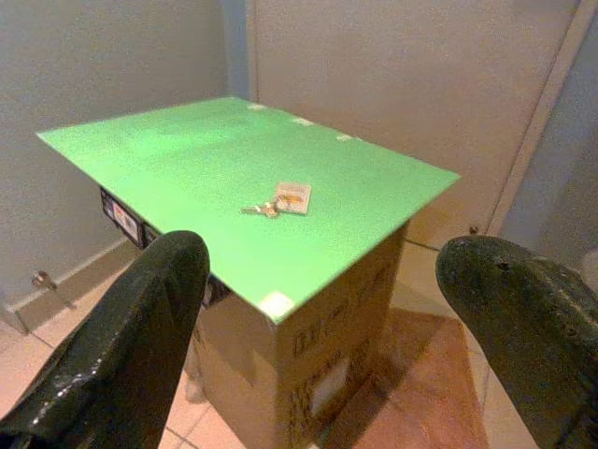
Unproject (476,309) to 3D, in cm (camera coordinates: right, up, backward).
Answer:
(4.2, -2.0, -8.9)

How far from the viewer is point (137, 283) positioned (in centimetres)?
7.2

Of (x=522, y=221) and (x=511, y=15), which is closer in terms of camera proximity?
(x=511, y=15)

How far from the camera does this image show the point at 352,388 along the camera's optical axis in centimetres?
82.1

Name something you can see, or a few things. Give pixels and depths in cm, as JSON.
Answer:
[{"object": "cardboard box", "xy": [318, 355], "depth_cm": 58.5}, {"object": "small tag", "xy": [281, 202], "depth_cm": 51.5}]

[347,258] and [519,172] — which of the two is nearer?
[347,258]

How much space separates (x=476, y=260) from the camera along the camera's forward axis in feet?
0.283

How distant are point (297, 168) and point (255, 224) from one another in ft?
0.566

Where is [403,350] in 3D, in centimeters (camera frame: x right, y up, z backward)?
(26.8, -32.0, -95.0)

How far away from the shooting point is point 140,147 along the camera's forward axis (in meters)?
0.649

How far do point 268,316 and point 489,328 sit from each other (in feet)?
0.928

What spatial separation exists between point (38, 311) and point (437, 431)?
40.74 inches

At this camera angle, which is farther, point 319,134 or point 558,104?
point 558,104

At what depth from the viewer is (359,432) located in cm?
79.5

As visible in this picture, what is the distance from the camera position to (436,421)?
812mm

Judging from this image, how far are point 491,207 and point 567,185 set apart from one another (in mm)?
189

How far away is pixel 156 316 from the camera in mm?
69

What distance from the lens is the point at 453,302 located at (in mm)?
99
